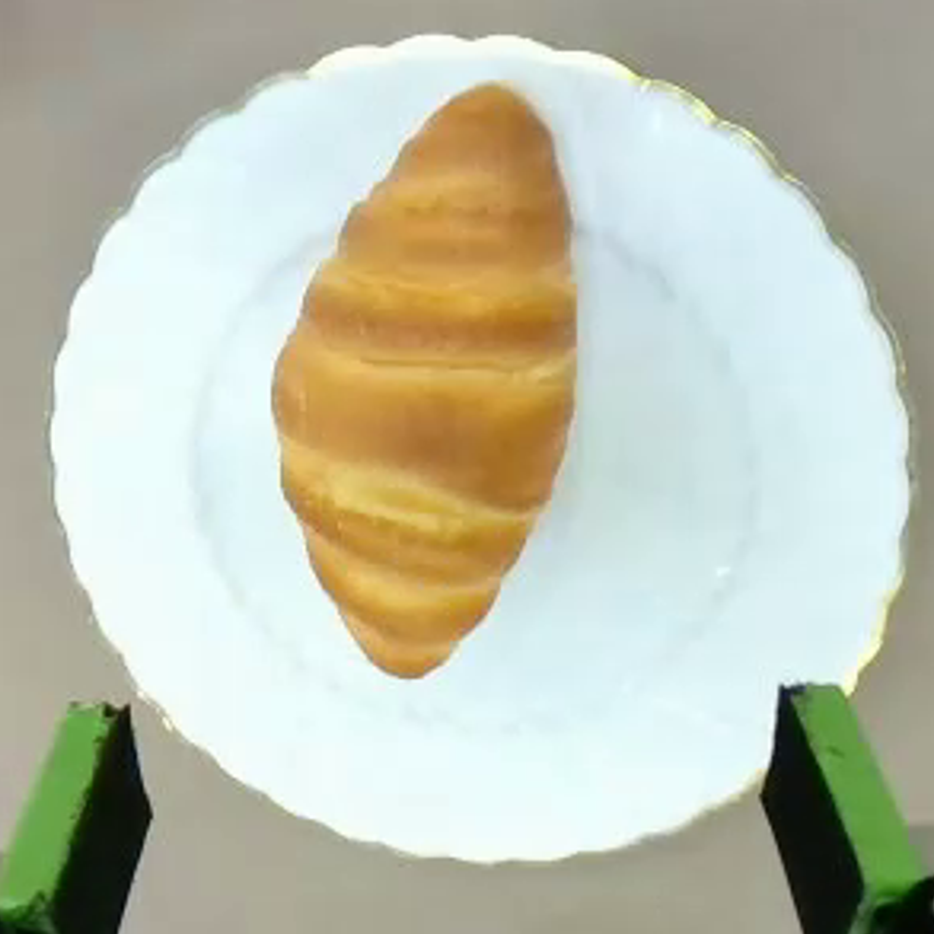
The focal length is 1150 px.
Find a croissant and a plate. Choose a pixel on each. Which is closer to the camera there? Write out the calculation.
Croissant: pixel (422, 387), depth ≈ 24.0 cm
Plate: pixel (712, 553), depth ≈ 28.1 cm
Compare the depths: 24.0 < 28.1
Closer: croissant
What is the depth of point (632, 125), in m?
0.25
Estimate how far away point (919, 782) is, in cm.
29.6
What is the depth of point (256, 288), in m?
0.28
